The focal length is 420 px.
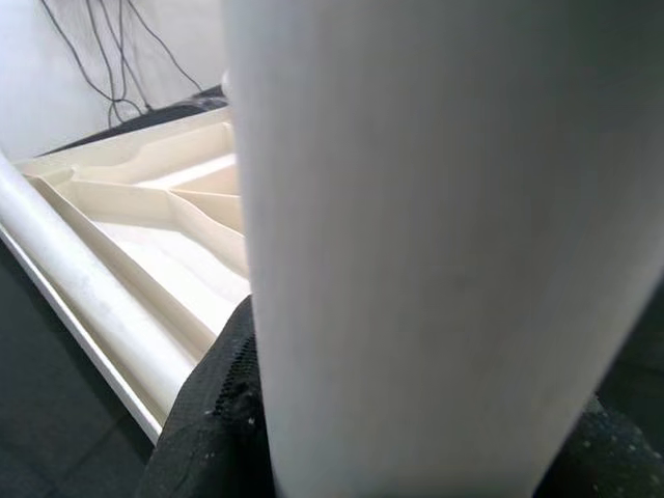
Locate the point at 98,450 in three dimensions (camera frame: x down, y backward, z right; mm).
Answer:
(96, -195, -109)

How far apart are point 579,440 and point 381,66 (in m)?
0.062

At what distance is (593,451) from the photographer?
63 mm

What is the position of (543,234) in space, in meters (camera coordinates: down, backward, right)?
(-0.001, -0.046, 0.023)

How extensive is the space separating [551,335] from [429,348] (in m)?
0.016

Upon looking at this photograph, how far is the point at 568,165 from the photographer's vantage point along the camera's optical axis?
0.141ft

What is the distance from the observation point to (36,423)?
20.7 centimetres

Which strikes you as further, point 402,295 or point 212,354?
point 212,354

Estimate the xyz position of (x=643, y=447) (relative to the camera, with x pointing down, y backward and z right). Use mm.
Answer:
(30, -62, 46)

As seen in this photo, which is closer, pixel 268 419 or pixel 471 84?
pixel 471 84

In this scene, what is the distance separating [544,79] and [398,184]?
0.055 feet

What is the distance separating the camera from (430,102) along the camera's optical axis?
0.134 feet

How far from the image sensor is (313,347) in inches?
2.20

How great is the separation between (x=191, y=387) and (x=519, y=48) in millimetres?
63

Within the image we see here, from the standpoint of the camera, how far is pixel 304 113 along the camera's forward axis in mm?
44

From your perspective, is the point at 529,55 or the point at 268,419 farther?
the point at 268,419

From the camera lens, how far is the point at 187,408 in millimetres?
64

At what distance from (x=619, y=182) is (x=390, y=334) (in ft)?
0.100

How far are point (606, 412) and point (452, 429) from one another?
27 mm

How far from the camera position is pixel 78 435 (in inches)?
7.93

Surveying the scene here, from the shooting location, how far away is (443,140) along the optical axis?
0.138 feet
